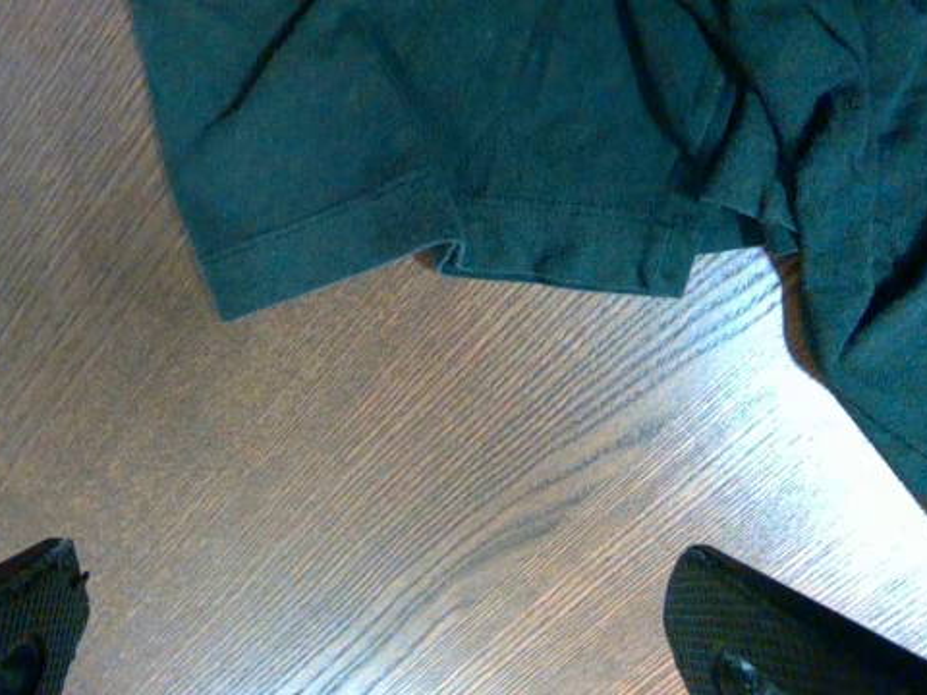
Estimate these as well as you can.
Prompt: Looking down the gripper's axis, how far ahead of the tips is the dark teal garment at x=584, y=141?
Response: 13.3 centimetres along the approach axis.

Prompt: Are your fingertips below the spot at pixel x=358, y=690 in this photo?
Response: No.

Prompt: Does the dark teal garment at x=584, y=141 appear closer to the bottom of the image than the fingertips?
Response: No.

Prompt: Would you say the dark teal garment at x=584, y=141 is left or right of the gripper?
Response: For the dark teal garment at x=584, y=141, it's right.

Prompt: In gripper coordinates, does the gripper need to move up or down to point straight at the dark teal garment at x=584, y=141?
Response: Shift up.

